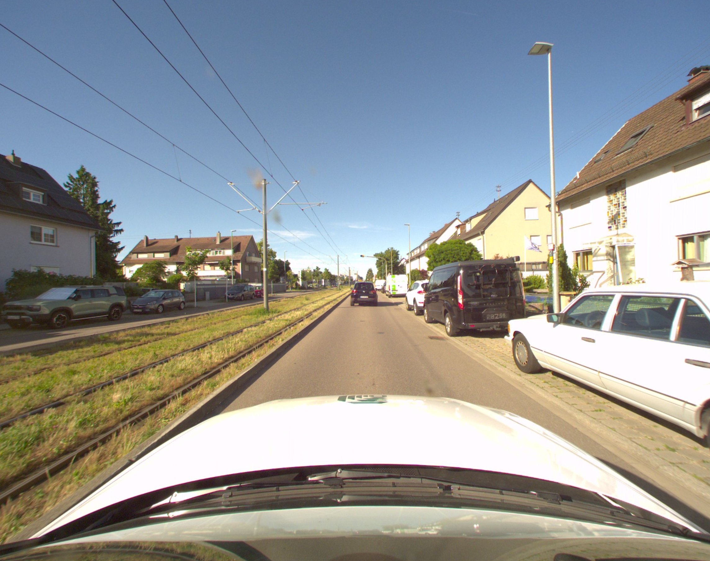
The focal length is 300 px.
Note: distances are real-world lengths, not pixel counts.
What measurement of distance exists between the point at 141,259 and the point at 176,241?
7081 millimetres

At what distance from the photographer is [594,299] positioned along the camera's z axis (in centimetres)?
356

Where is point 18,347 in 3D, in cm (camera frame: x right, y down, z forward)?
(-933, 184, 847)

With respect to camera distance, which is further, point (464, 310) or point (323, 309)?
point (323, 309)

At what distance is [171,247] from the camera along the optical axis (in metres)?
61.3

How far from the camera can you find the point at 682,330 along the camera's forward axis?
8.38 feet

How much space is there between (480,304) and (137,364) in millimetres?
7866

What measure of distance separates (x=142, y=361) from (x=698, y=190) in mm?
18141

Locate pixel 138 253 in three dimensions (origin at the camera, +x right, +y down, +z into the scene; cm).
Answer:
(-4293, -534, 6029)

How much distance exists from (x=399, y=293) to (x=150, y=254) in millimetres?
54724

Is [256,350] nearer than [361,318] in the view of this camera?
Yes

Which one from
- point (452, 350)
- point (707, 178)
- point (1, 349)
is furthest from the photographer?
point (707, 178)

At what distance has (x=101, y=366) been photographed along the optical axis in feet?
20.0

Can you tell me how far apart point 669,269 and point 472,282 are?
10156mm

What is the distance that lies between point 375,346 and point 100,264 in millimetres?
38658

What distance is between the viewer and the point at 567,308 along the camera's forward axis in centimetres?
401

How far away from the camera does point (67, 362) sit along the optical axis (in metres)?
6.64

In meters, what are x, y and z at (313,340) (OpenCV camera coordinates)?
(-1.12, 1.59, 8.15)

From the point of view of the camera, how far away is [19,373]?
5796mm

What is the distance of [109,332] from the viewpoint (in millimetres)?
10041

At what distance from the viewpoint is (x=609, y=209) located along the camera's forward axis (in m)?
14.7

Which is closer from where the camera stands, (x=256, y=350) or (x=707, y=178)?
(x=256, y=350)

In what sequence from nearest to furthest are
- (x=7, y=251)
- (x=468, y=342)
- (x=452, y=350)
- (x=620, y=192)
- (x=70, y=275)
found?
(x=452, y=350), (x=468, y=342), (x=620, y=192), (x=7, y=251), (x=70, y=275)
